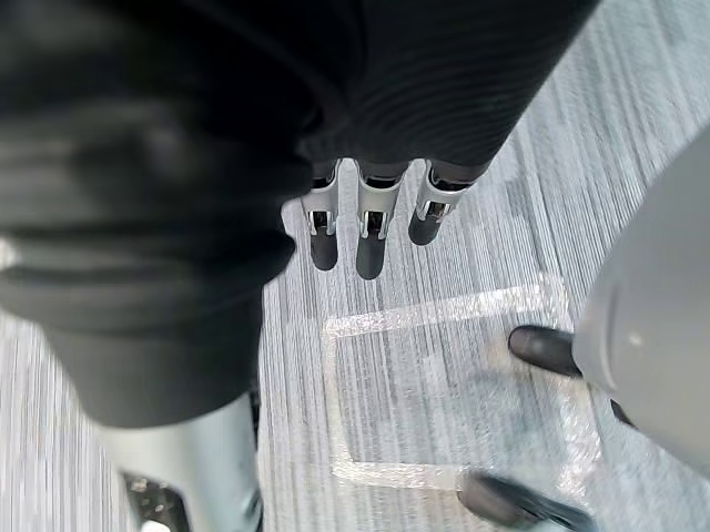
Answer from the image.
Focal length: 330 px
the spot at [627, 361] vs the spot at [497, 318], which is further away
spot at [497, 318]
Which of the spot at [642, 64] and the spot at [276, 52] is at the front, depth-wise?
spot at [276, 52]
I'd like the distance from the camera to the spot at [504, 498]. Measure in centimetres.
48.9
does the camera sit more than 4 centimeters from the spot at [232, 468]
Yes
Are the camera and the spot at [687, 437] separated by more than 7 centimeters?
Yes
